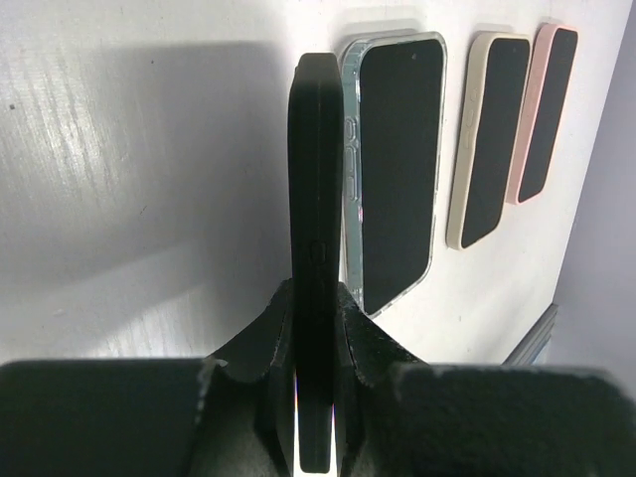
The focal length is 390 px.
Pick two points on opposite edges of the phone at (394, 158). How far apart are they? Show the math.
Actual size ≈ 14.9 cm
Edge pixels: (394, 37), (394, 301)
Apparent size = 301 - 37 = 264 px
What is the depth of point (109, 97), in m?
0.111
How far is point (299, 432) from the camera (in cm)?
11.6
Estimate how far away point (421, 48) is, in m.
0.190
